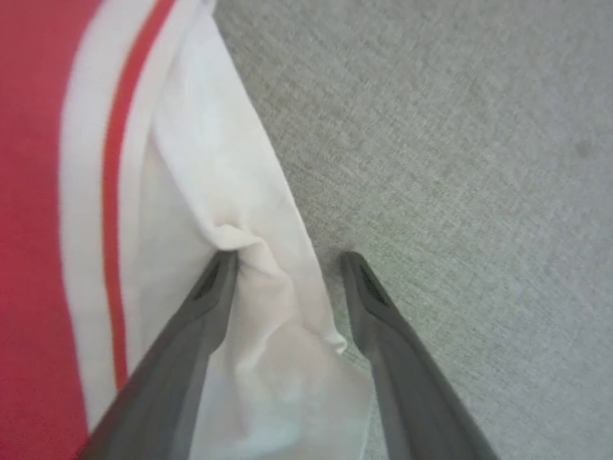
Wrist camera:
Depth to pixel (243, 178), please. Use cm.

8.7 cm

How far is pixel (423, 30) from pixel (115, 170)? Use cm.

9.5 cm

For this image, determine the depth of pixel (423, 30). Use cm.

9.3 cm

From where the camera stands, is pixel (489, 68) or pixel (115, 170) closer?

pixel (115, 170)

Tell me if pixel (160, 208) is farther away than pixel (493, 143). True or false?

false

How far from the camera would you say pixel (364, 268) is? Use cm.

9.2 cm

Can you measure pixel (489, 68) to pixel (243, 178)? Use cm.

8.5 cm

